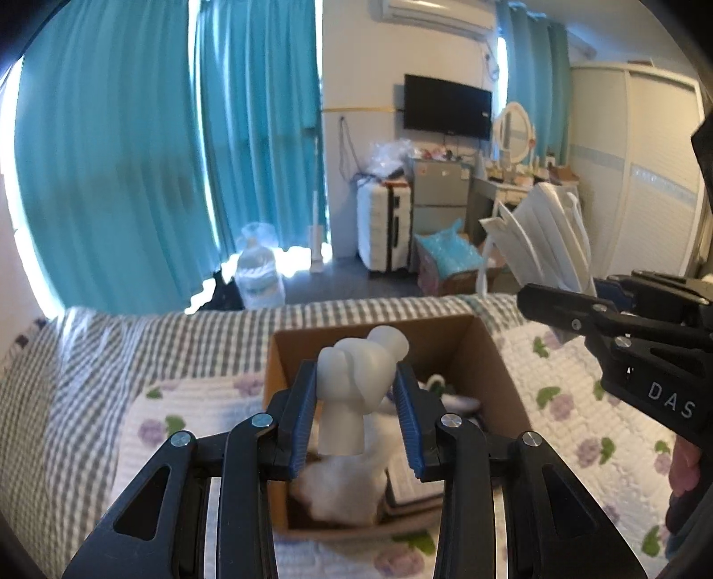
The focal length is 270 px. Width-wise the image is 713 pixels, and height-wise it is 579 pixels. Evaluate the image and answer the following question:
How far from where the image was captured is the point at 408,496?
0.185 meters

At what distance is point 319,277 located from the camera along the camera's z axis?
1940 millimetres

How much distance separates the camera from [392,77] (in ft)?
4.718

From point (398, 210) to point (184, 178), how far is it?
4.593 ft

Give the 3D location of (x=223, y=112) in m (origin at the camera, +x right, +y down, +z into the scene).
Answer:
(-0.937, -1.349, 1.470)

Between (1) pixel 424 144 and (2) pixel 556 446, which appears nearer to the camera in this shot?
(2) pixel 556 446

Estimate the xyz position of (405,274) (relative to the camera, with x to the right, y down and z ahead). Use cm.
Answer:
(36.5, -18.1, 192.8)

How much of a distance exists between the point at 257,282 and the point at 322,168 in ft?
3.343

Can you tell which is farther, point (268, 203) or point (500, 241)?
point (268, 203)

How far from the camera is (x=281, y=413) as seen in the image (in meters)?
0.082

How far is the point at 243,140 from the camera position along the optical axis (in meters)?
1.646

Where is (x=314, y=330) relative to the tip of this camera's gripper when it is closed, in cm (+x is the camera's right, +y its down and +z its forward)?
(-3.7, -0.6, 12.8)

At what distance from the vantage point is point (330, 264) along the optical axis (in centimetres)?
209.2

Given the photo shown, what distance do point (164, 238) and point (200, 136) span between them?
0.874m

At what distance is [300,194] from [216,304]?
3.323ft

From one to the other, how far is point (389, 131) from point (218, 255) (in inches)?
63.10

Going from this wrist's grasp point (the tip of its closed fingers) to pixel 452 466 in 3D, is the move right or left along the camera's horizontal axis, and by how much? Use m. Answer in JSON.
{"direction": "right", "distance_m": 0.027}

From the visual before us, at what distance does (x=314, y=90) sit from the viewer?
5.065 ft

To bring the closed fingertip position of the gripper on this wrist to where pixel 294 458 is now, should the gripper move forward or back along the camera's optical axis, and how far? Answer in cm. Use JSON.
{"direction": "back", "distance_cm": 6.3}

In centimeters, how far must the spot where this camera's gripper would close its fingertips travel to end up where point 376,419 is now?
9.5

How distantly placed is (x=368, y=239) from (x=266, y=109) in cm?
120.3

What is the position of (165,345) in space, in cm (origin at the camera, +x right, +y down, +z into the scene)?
(-31.1, 7.5, 37.3)

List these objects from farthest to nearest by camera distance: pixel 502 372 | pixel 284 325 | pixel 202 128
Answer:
pixel 202 128
pixel 284 325
pixel 502 372

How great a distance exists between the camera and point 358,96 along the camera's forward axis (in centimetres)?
152.8

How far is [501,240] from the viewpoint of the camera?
132mm

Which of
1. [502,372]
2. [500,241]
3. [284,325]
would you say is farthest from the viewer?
[284,325]
